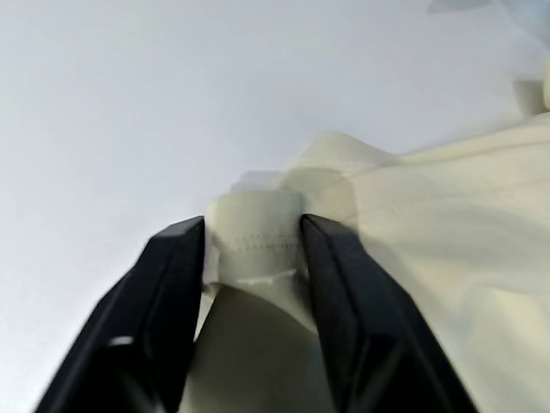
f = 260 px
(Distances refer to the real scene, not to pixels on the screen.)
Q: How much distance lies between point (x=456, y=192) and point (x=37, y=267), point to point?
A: Approximately 16.6 centimeters
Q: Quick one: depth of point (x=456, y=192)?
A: Approximately 11.0 centimeters
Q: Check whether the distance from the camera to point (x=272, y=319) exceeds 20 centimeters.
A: No
